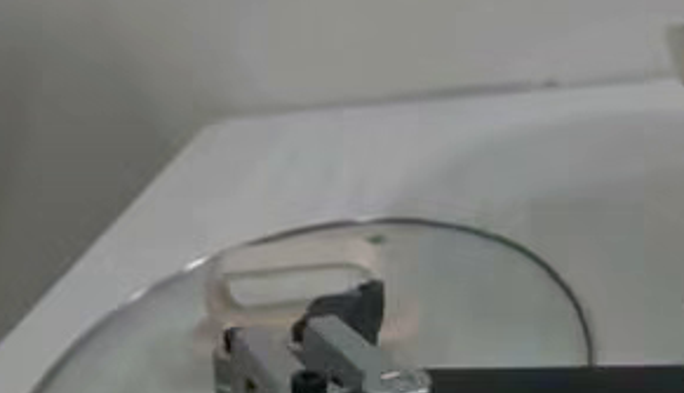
- the spot at (196, 17) range from camera: 75.7 centimeters
- the cover at (471, 262) range from camera: 46.9 centimeters
- the spot at (132, 220) range from camera: 61.6 centimeters
